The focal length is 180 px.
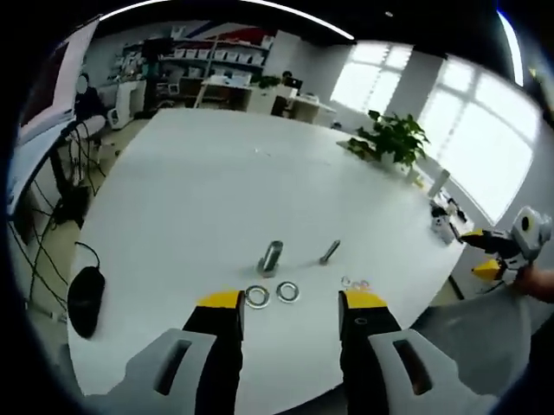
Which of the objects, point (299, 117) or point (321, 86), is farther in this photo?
point (321, 86)

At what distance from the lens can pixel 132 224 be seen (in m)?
0.238

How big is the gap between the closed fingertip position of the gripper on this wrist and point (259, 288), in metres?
0.143

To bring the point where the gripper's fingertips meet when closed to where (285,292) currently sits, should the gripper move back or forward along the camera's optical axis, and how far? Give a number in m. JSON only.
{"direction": "forward", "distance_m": 0.129}

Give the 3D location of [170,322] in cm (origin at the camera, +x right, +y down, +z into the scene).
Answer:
(-15.0, 14.2, 16.4)

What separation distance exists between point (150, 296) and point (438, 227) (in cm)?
87.0

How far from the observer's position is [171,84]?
8.800 feet

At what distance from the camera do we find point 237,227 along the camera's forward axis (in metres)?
0.317

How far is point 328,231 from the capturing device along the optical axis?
0.383 metres

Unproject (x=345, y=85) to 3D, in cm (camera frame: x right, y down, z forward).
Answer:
(120.8, -268.9, 310.2)

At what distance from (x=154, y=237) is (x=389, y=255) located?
1.593 feet

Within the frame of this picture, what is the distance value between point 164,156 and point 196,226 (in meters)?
0.287

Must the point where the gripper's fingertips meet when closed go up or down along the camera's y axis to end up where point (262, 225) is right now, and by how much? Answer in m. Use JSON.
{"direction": "up", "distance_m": 0.024}

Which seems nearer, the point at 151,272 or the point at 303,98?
the point at 151,272

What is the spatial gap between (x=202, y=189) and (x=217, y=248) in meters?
0.154

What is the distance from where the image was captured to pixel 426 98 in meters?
1.646

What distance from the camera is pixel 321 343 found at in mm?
204

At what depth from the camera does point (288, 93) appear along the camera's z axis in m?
2.531

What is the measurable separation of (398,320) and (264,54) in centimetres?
524.8

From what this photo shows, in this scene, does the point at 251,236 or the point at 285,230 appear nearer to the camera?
the point at 251,236

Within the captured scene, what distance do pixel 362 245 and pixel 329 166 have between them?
36.8cm

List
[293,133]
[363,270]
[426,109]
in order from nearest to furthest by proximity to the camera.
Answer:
[363,270] < [293,133] < [426,109]

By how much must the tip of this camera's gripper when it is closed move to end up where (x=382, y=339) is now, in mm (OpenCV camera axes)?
(40, 2, -70)

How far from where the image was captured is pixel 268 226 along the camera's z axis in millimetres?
343

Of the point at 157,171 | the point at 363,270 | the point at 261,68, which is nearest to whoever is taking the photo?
the point at 363,270

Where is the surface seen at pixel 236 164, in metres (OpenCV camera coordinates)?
(-0.142, -0.126, 0.473)

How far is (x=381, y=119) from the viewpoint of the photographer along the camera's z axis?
84.3 centimetres
